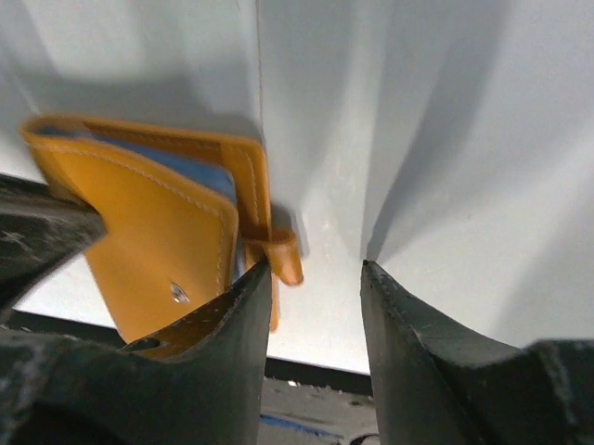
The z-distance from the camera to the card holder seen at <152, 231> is 130 millimetres.
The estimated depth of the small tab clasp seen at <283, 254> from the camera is 137 millimetres.
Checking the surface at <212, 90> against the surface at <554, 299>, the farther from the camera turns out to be the surface at <554, 299>.
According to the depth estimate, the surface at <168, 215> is 119 millimetres from the camera.
